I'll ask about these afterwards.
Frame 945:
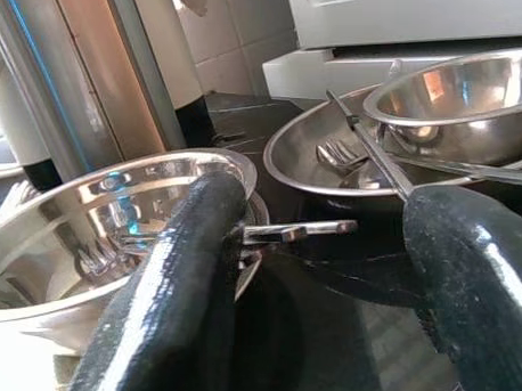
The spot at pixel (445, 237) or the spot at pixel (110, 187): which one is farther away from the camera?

The spot at pixel (110, 187) is deeper.

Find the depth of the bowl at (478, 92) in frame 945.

28.2 centimetres from the camera.

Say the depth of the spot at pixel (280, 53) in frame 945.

72.3 centimetres, roughly.

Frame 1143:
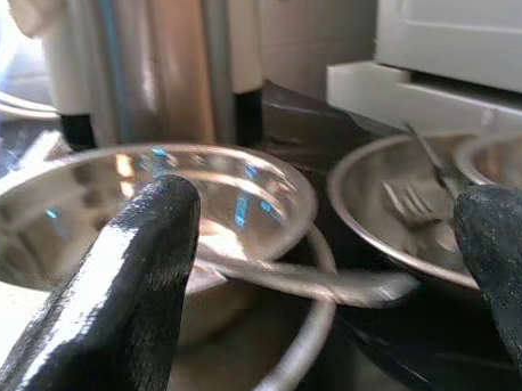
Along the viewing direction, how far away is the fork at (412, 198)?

I'd say 26.1 centimetres.

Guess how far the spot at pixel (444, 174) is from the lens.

That's 22.9 centimetres.

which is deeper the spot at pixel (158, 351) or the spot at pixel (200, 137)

That's the spot at pixel (200, 137).

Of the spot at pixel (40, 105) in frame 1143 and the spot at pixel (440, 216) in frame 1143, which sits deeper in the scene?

The spot at pixel (40, 105) in frame 1143 sits farther back.

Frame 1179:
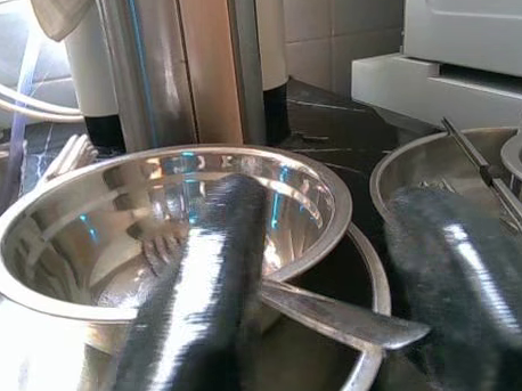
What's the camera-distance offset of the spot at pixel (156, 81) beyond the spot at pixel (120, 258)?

My estimate is 10.9 centimetres.

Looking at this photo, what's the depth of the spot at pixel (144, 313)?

Its depth is about 6.1 centimetres.

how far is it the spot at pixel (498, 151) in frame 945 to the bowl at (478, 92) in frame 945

7.1 centimetres

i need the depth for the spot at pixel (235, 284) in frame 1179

The depth is 6.3 centimetres.

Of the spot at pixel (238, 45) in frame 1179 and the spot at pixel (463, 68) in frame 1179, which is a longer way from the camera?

the spot at pixel (463, 68) in frame 1179

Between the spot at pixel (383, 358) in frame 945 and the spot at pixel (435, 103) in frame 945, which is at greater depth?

The spot at pixel (435, 103) in frame 945, it's more distant.

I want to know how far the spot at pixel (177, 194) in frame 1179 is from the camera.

I'd estimate 22.9 centimetres.

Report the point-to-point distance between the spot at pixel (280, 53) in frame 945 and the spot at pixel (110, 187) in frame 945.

The distance is about 52.6 centimetres.

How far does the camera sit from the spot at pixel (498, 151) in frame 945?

It's roughly 22.7 centimetres from the lens.

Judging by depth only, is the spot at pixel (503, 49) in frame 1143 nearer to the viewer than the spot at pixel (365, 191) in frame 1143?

No.

